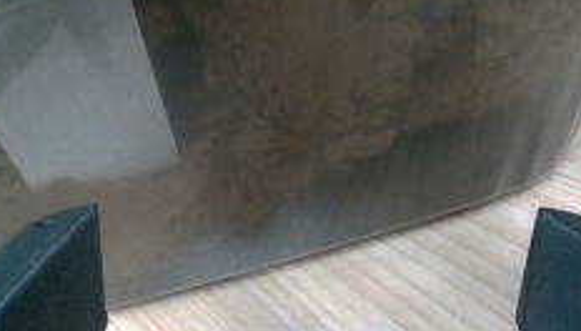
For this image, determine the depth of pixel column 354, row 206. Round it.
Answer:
16 cm from the camera.
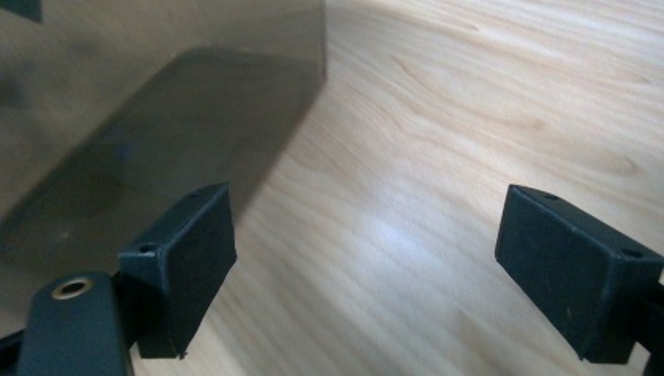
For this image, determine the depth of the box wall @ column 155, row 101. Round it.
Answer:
22 cm from the camera.
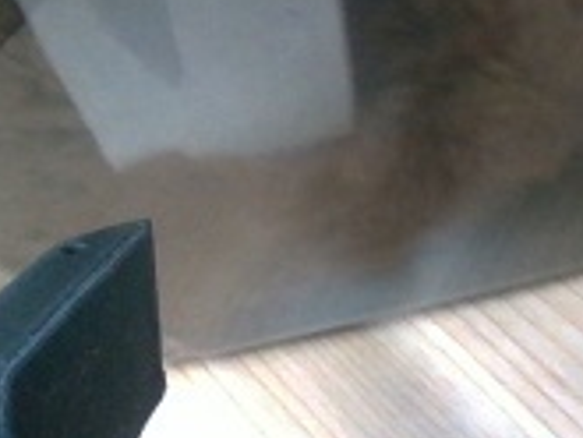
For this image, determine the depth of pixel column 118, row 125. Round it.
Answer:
10 cm from the camera.
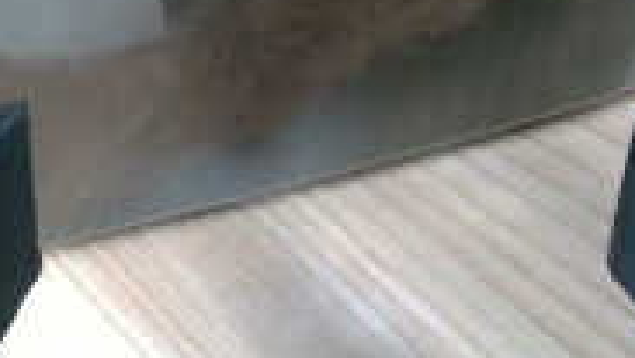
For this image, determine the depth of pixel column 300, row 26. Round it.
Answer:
13 cm from the camera.
